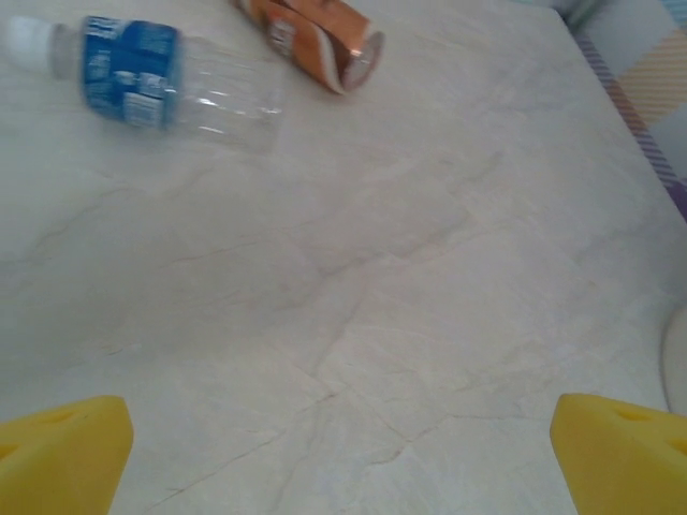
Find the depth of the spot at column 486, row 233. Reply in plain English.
The camera is separated from the spot at column 486, row 233 by 36.3 centimeters.

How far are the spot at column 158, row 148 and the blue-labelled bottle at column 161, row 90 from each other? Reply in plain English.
A straight line from the spot at column 158, row 148 to the blue-labelled bottle at column 161, row 90 would be 4.9 centimeters long.

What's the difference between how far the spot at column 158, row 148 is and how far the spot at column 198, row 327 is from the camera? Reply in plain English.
The depth of the spot at column 158, row 148 minus the depth of the spot at column 198, row 327 comes out to 3.9 centimeters.

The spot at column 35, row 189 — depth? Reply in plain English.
The distance from the camera to the spot at column 35, row 189 comes out to 24.9 centimeters.

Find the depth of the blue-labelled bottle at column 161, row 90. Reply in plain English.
The blue-labelled bottle at column 161, row 90 sits 24.9 centimeters from the camera.

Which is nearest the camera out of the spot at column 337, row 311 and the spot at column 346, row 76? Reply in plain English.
Of the spot at column 346, row 76 and the spot at column 337, row 311, the one nearer the lens is the spot at column 337, row 311.

